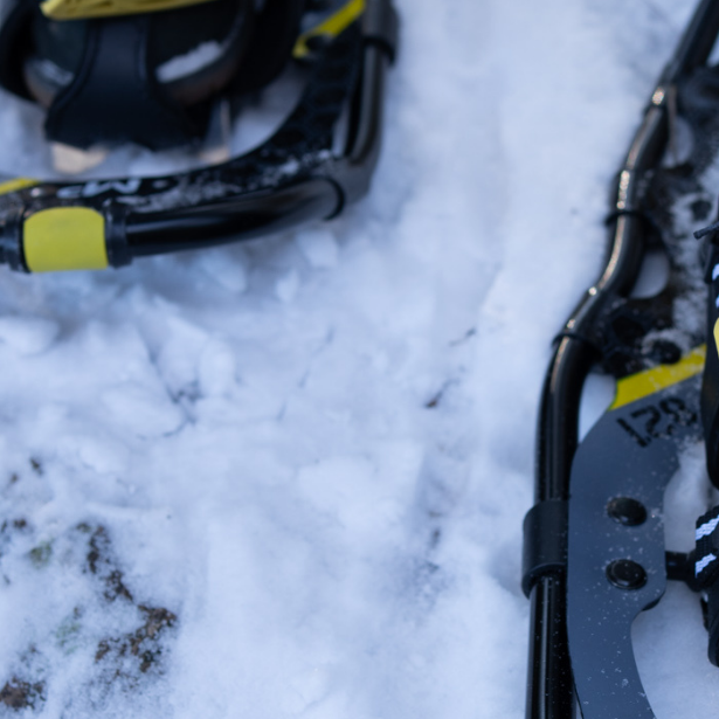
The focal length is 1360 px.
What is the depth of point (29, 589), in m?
0.48
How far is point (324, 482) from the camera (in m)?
0.51
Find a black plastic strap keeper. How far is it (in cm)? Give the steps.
Pixel: (543, 541)
Edges: (529, 595), (553, 500)
Size in pixels = √((553 - 529)² + (595 - 500)²) = 98 px
Actual size ≈ 3.3 cm
Distance from the camera = focal length × actual size / size in pixels = 1360 × 3.3 / 98 = 45.8 cm
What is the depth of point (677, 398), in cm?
51.7
